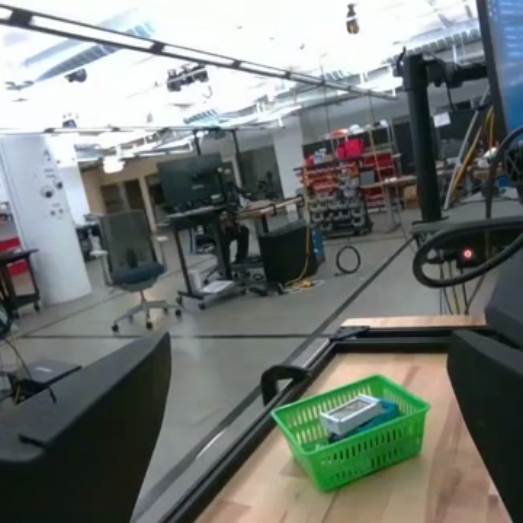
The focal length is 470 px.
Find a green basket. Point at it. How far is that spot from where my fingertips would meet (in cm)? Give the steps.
Where the fingertips would meet: pixel (313, 348), depth ≈ 11.0 cm
Green basket: pixel (339, 462), depth ≈ 48.5 cm
Ahead = object depth - fingertip depth = 48.5 - 11.0 = 37.5 cm
Right of the fingertips ≈ 6.1 cm
Down from the fingertips ≈ 18.5 cm
Distance = sqrt(ahead^2 + right^2 + down^2) = sqrt(37.5^2 + 6.1^2 + 18.5^2) = 42.3 cm
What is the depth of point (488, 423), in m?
0.090
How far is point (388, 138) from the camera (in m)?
5.452
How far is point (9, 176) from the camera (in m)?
5.246
